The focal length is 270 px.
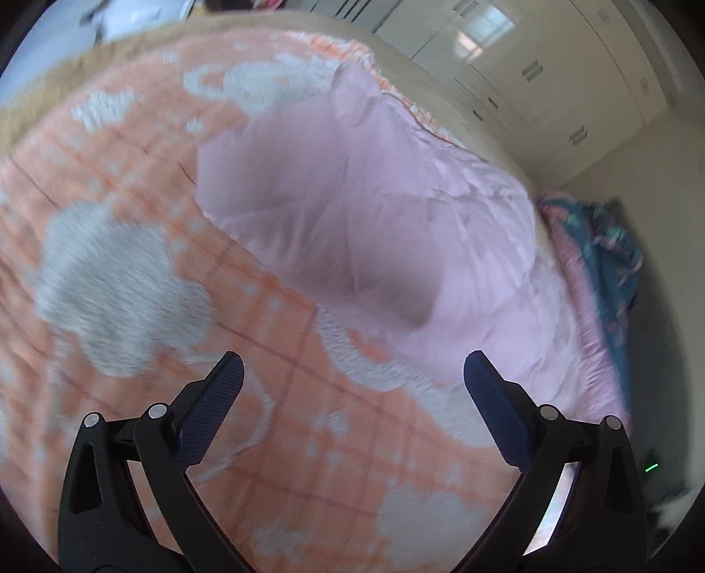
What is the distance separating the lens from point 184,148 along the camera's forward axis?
0.565 ft

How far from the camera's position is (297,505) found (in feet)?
0.396

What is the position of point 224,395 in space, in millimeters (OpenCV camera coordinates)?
(-46, 42, 84)

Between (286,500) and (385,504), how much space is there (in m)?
0.078

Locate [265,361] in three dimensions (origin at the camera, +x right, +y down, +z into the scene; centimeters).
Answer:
(-5.3, 4.9, 15.4)

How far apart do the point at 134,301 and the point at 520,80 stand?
9.107ft

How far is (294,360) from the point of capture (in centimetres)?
16.4

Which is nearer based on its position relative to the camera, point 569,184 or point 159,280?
point 159,280

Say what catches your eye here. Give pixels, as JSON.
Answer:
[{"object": "pale pink quilted jacket", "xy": [396, 229]}]

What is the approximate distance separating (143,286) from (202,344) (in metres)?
0.050

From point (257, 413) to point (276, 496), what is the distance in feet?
0.180

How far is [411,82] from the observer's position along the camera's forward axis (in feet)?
2.424

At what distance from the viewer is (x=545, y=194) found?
1.303 m

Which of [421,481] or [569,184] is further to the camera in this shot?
[569,184]

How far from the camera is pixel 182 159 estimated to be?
169mm

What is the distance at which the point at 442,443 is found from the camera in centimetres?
19.8

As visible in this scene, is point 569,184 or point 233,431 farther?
point 569,184

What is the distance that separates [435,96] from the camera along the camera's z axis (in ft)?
2.725
